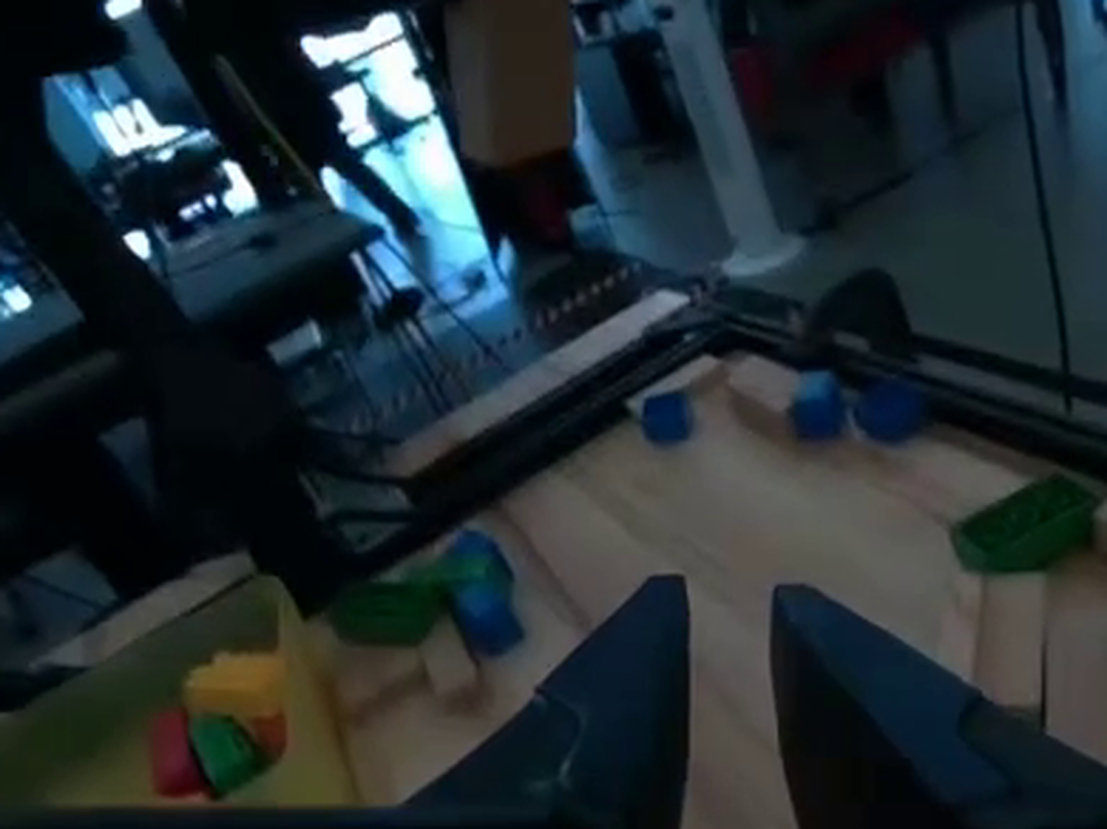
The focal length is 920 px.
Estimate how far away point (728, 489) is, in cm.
58.3
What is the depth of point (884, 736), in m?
0.069
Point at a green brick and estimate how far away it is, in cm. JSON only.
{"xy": [1034, 526], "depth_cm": 42.8}
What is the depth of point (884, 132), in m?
3.539
